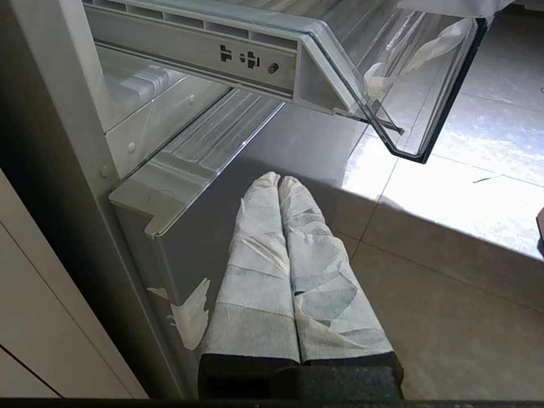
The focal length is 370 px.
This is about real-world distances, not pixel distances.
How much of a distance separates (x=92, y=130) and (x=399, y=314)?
997 millimetres

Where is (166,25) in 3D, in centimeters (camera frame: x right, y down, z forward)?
(-6.0, -10.1, 20.6)

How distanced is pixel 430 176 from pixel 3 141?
1.372 metres

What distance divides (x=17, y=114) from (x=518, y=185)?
1.547 meters

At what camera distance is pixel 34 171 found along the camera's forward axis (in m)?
0.238

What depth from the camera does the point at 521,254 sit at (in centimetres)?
117.5

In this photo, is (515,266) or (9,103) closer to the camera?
(9,103)

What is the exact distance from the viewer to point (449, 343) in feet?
3.235

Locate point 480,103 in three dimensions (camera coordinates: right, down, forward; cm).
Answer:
(91.4, -44.1, 168.8)

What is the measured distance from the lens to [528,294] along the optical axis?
1.088 m

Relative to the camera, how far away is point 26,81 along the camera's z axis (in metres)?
0.181

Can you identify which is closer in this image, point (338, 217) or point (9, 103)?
point (9, 103)

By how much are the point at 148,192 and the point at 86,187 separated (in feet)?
0.137

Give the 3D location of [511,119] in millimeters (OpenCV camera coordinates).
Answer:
(1002, -352, 1616)

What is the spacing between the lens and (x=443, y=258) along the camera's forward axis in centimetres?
115.3

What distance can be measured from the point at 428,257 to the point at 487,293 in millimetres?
179

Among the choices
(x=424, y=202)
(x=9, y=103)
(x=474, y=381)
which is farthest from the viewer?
(x=424, y=202)

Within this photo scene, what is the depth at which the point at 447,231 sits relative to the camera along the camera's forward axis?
1218 millimetres

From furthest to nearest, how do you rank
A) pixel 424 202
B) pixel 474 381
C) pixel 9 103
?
pixel 424 202, pixel 474 381, pixel 9 103

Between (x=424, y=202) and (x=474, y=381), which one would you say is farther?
(x=424, y=202)

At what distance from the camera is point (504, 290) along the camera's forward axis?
109.2cm

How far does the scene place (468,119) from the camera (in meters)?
1.600
